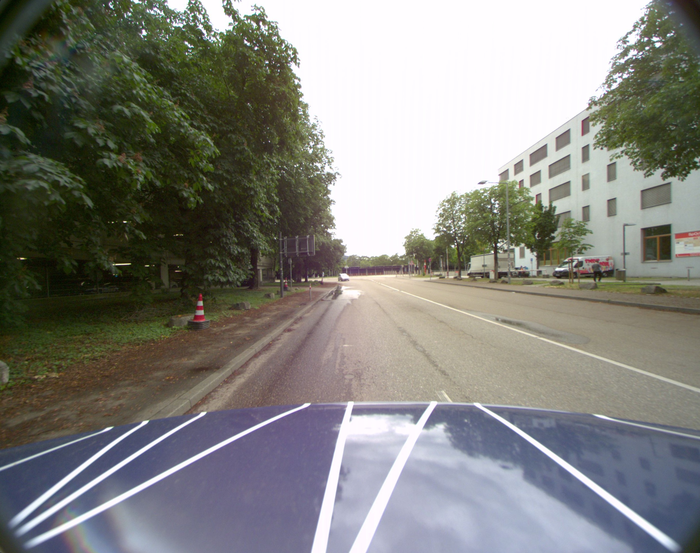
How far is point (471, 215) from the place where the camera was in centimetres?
2940

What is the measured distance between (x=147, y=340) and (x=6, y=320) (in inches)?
90.4

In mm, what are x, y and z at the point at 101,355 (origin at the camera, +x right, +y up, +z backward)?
(-4831, -1475, -4745)

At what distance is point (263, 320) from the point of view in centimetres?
881

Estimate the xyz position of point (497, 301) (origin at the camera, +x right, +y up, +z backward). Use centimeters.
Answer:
(739, -111, -1246)

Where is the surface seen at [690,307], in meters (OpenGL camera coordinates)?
(11.15, -0.92, -8.07)

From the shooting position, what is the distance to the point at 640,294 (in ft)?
35.9

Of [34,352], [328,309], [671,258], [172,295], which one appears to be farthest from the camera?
[671,258]

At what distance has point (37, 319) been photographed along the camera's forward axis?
770 cm

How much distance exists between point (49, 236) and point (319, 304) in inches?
426

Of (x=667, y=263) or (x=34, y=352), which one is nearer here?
(x=34, y=352)

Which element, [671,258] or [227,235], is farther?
[671,258]

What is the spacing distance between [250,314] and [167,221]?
429 cm

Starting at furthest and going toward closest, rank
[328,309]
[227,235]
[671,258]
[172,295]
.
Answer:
[671,258] → [172,295] → [328,309] → [227,235]

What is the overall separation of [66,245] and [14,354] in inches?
102

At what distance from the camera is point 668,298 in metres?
9.83

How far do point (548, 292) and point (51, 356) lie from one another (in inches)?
766

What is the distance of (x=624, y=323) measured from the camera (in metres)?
6.93

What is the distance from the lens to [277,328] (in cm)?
750

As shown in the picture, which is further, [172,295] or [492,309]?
[172,295]

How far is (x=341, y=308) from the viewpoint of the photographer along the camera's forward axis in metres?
12.1

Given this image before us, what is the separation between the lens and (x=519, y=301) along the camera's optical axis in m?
11.8

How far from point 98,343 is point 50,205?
13.8 ft
